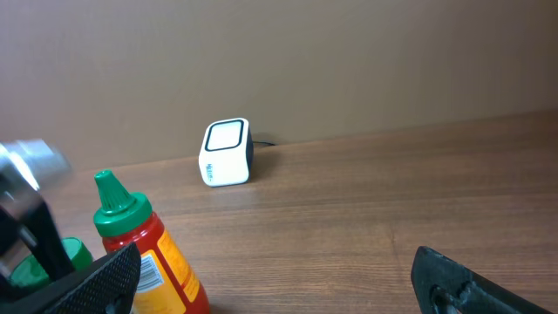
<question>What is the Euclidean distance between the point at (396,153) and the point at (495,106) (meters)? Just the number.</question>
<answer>0.231</answer>
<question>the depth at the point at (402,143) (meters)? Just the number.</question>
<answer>0.530</answer>
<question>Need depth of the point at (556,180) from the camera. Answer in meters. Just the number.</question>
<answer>0.363</answer>
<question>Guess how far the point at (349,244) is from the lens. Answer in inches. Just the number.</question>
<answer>13.2</answer>
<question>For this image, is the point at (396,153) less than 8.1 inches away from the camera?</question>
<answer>No</answer>
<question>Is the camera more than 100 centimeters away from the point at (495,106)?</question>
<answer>No</answer>
